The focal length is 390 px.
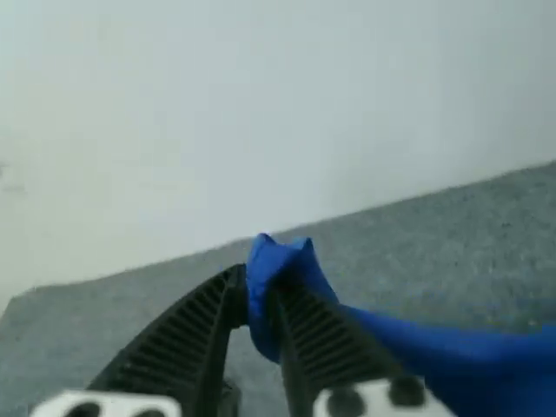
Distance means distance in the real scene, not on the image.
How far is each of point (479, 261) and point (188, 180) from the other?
375 millimetres

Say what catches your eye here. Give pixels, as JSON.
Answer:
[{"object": "blue shirt", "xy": [279, 269]}]

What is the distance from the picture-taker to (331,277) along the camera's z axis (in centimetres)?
49.8

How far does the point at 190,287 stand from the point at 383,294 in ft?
0.855

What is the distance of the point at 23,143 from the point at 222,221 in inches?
10.49

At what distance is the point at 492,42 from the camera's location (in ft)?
1.526

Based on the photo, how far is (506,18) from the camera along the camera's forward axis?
0.452 m

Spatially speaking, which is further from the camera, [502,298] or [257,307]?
[502,298]

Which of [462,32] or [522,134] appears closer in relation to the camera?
[462,32]

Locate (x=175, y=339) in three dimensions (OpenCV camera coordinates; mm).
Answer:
(-24, 31, 95)

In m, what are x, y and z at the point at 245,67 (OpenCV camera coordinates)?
(-0.036, -0.164, 0.453)

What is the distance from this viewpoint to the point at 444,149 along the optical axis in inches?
21.22

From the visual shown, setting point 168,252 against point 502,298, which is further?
point 168,252

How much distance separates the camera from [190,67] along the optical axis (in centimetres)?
44.7

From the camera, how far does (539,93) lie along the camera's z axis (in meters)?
0.507

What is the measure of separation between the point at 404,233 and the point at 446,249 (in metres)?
0.058

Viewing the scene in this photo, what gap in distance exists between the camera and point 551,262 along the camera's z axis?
17.14 inches

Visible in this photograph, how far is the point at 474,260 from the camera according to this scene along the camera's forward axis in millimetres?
464
